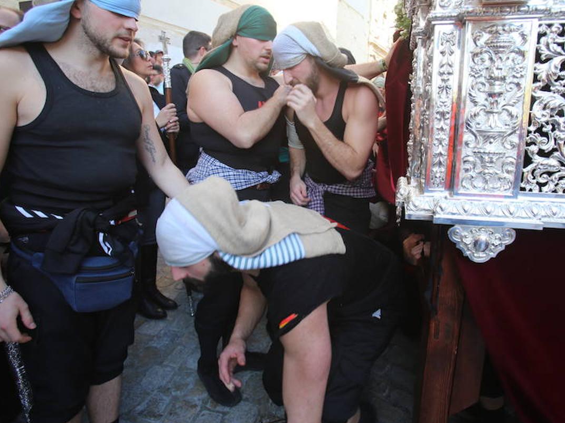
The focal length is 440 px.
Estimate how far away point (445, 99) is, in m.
1.049
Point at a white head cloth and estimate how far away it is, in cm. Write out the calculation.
Location: (182, 237)
Edges: (165, 206), (198, 262)
Apparent size = √((198 − 165)² + (262 − 206)²) = 65 px
True size ≈ 17.0 cm
Depth = focal length × true size ÷ apparent size = 440 × 17.0 ÷ 65 = 115.1 cm
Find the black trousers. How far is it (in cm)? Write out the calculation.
Location: (220, 304)
Edges: (200, 371), (254, 189)
Apparent size = √((254 − 200)² + (371 − 189)²) = 190 px
True size ≈ 78.2 cm
Depth = focal length × true size ÷ apparent size = 440 × 78.2 ÷ 190 = 181.1 cm
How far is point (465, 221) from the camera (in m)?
1.061
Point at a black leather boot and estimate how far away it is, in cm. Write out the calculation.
Location: (142, 297)
Edges: (138, 252), (152, 318)
Apparent size = √((152 − 138)² + (318 − 252)²) = 67 px
True size ≈ 36.4 cm
Depth = focal length × true size ÷ apparent size = 440 × 36.4 ÷ 67 = 239.0 cm
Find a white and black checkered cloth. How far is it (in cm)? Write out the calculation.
Location: (229, 173)
Edges: (190, 169), (278, 180)
Apparent size = √((278 − 190)² + (180 − 169)²) = 89 px
True size ≈ 37.0 cm
Depth = focal length × true size ÷ apparent size = 440 × 37.0 ÷ 89 = 182.9 cm
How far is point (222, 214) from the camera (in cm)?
113.2
